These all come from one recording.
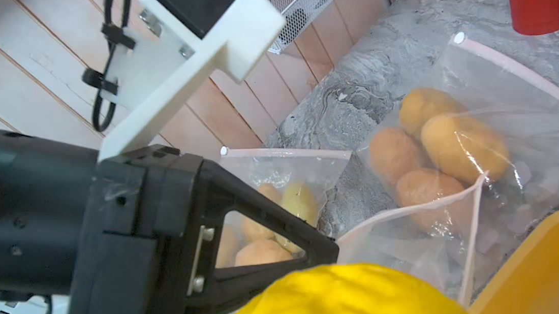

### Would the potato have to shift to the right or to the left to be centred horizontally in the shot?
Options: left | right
left

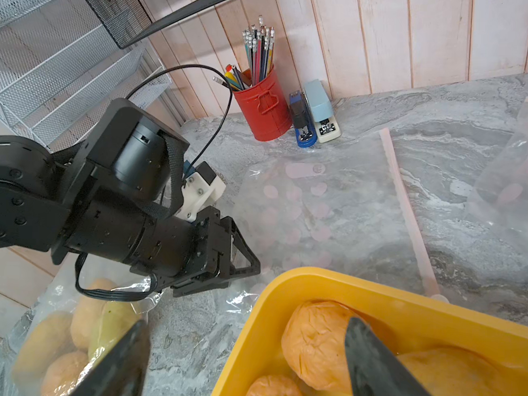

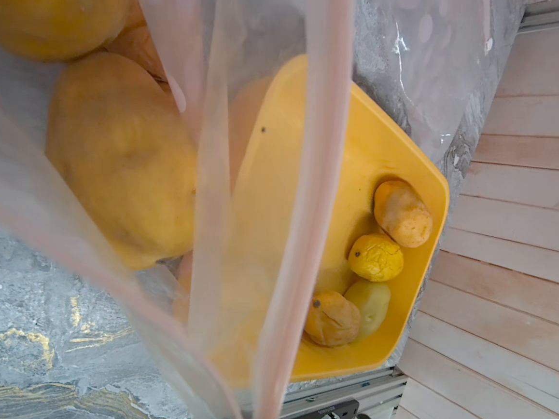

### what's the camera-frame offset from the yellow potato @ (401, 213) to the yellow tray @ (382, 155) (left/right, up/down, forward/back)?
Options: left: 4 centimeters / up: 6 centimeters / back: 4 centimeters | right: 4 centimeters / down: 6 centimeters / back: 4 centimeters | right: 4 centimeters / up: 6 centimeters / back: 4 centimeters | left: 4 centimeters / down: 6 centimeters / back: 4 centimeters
left: 4 centimeters / up: 6 centimeters / back: 4 centimeters

